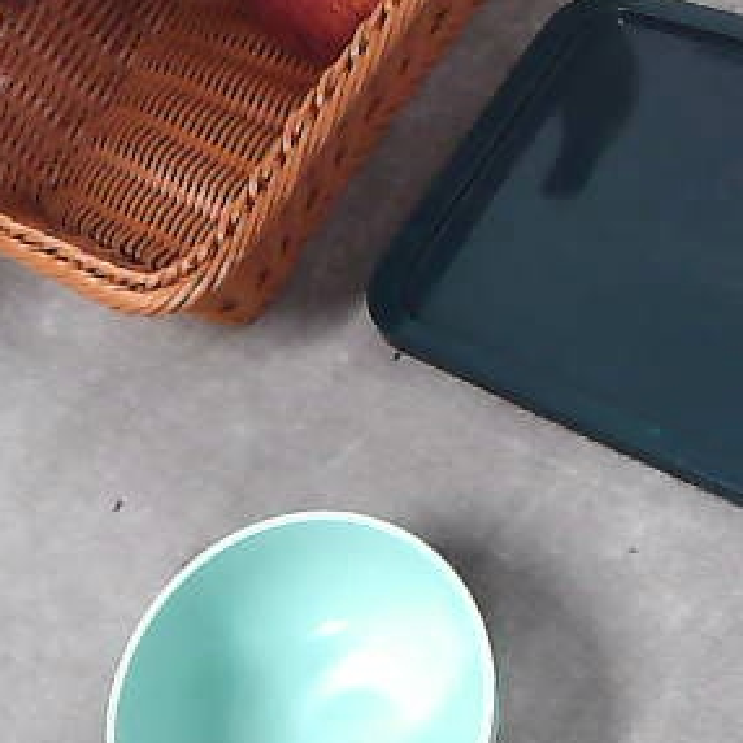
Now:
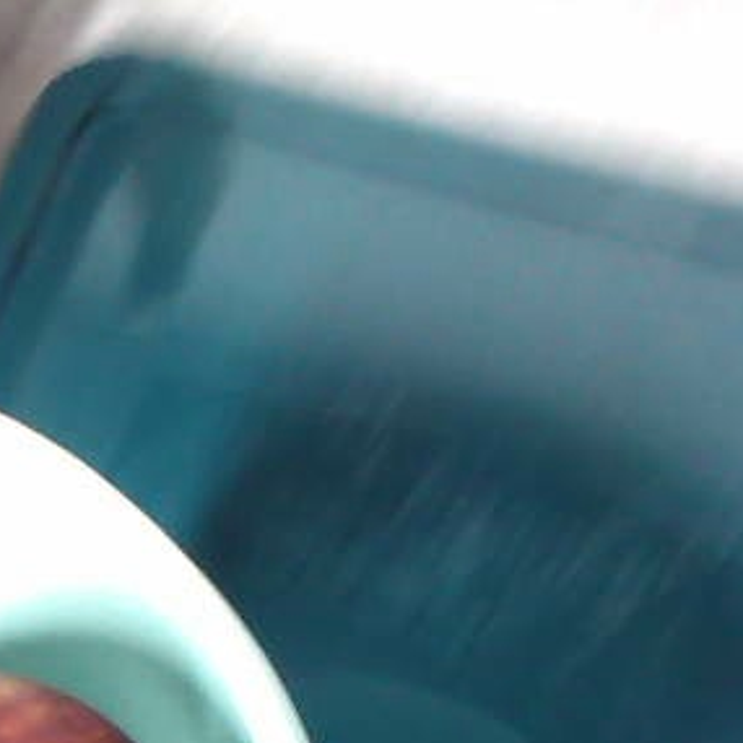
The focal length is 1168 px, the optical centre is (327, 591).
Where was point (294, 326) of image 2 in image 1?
[701, 137]
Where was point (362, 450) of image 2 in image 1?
[734, 203]
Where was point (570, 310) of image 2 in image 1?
out of view
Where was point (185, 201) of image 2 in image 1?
[642, 71]
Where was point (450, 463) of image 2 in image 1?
out of view
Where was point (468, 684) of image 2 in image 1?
out of view
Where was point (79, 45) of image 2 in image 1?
out of view
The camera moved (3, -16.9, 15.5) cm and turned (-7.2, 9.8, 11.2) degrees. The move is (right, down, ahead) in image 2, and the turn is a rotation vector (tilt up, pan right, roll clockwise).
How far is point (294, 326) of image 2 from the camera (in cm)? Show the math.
In image 1: (701, 137)
Lens distortion: small
Without the rotation = (701, 137) rotated by (7.2, -9.8, -11.2) degrees = (396, -70)
Shift in y = -70 − 326 = -396 px
Pixels from centre = -70 − 591 = -661 px
Depth = (focal length × move down − pixels from centre × move ahead) / shift = (1168 × (-16.9) − (-661) × 15.5) / (-396) = (-19739.2 − (-10245.5)) / (-396) = -9493.7 / (-396) = 24.0 cm
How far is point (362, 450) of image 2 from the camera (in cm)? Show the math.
In image 1: (734, 203)
Lens distortion: small
Without the rotation = (734, 203) rotated by (7.2, -9.8, -11.2) degrees = (440, -3)
Shift in y = -3 − 450 = -453 px
Pixels from centre = -3 − 591 = -594 px
Depth = (focal length × move down − pixels from centre × move ahead) / shift = (1168 × (-16.9) − (-594) × 15.5) / (-453) = (-19739.2 − (-9207)) / (-453) = -10532.2 / (-453) = 23.2 cm
